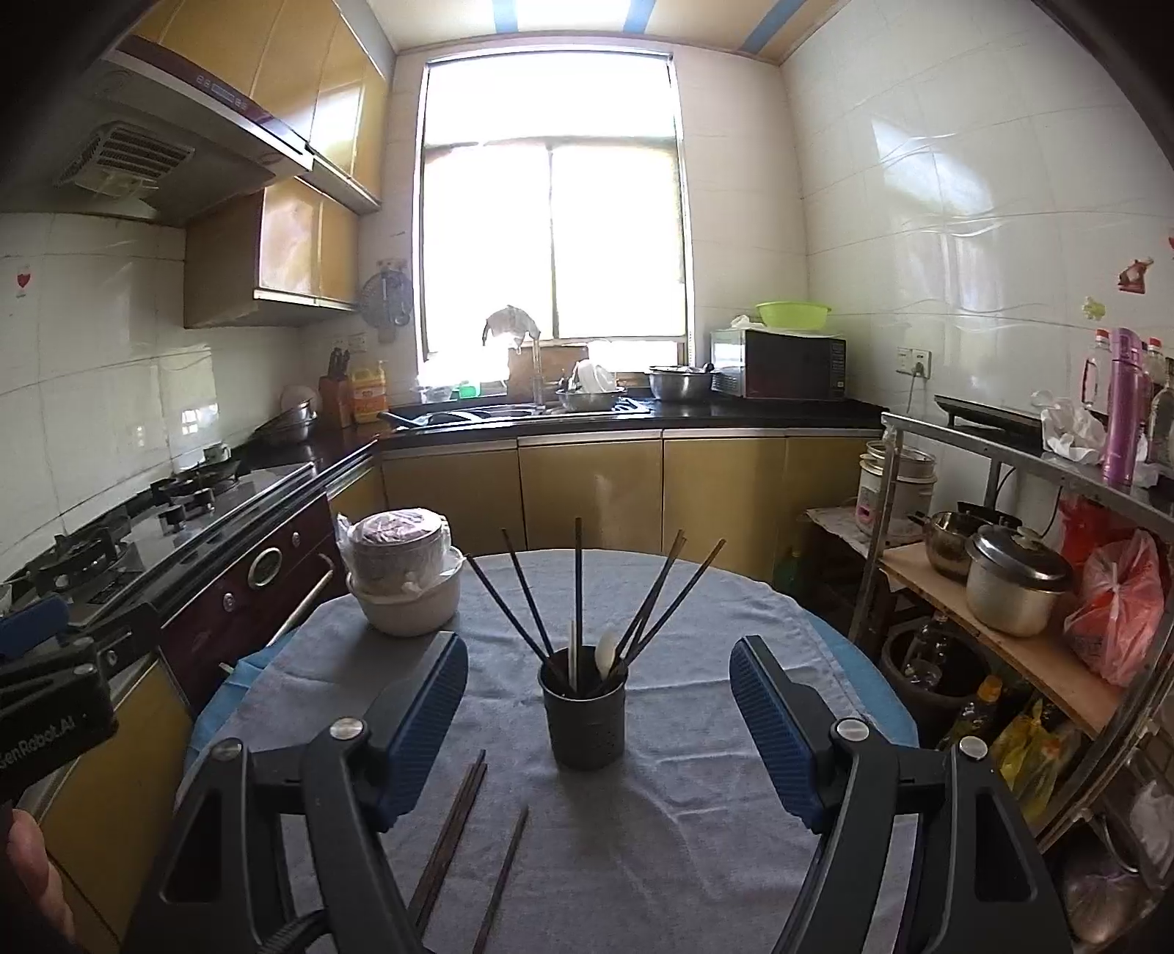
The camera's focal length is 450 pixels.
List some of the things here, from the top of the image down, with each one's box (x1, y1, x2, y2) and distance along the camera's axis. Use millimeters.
- black microwave oven: [711, 329, 846, 401]; 1412 mm
- wooden knife block: [318, 376, 354, 430]; 1511 mm
- white plastic bowl: [347, 547, 465, 638]; 568 mm
- white spoon: [594, 630, 619, 679]; 396 mm
- black utensil cup: [539, 646, 627, 771]; 372 mm
- dark wooden chopstick: [408, 749, 486, 937]; 373 mm

